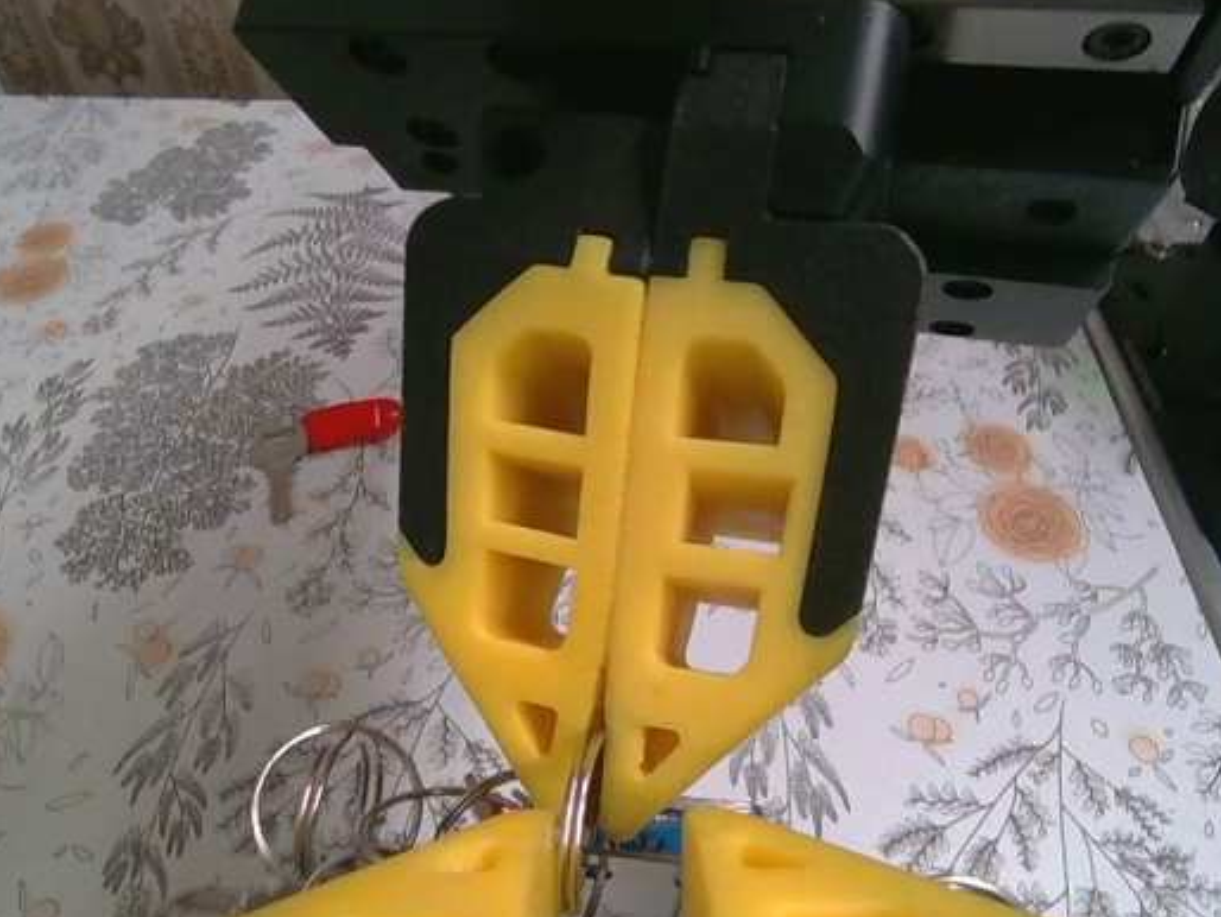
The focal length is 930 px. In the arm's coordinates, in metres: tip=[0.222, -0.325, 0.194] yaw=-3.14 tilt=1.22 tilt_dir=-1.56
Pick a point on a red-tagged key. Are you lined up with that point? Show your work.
Red-tagged key: pixel (367, 421)
Where the gripper would land if lowered straight down: below the image
Gap right in the image ≈ -0.109 m
Gap up in the image ≈ 0.259 m
Image right, in the arm's axes = (cos(yaw), sin(yaw)) = (cos(-3.14), sin(-3.14)) = (-1.000, -0.002)
Image up, in the arm's axes = (-sin(yaw), cos(yaw)) = (0.002, -1.000)
Move = gap right × image right + gap up × image up = -0.109 × (-1.000, -0.002) + 0.259 × (0.002, -1.000) = (0.110, -0.259) m
New position = tip + move = (0.222, -0.325) + (0.110, -0.259) = (0.332, -0.584) m
Length of the move = √(0.110² + (-0.259)²) = 0.281 m
Lined up (within 0.02 m)? 0.281 ≥ 0.02, so no
